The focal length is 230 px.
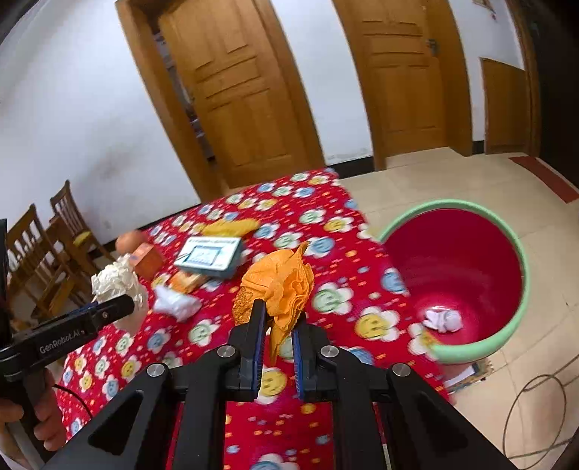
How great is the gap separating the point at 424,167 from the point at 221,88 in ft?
5.318

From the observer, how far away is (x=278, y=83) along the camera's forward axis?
136.0cm

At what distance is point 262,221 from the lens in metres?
0.381

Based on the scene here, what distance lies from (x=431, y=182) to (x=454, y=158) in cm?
51.7

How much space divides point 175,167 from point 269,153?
28.82 inches

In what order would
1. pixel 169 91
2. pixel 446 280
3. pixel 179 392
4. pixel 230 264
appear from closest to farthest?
pixel 179 392
pixel 230 264
pixel 446 280
pixel 169 91

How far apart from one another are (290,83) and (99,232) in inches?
88.54

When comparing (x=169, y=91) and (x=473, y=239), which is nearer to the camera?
(x=473, y=239)

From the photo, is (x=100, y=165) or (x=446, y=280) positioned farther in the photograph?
(x=100, y=165)

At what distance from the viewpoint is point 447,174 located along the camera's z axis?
1317mm

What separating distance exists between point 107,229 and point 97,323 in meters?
2.367

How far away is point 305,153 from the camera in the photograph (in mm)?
1680

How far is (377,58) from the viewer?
4.042 feet

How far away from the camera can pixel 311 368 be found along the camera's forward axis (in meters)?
0.070

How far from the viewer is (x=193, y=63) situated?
4.310 feet

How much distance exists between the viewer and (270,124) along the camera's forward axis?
1.591m

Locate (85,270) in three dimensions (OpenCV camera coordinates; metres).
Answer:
(-1.471, 0.236, 1.173)

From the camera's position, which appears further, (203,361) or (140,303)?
(140,303)

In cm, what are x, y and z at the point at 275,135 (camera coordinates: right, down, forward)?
(-10.4, -75.5, 164.3)

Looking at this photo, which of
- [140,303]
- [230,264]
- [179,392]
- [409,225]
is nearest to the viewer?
[179,392]

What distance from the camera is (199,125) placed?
178.5 cm

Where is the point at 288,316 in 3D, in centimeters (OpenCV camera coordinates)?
(0.0, 3.7, 10.1)

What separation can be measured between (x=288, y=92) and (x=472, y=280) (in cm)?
154.9
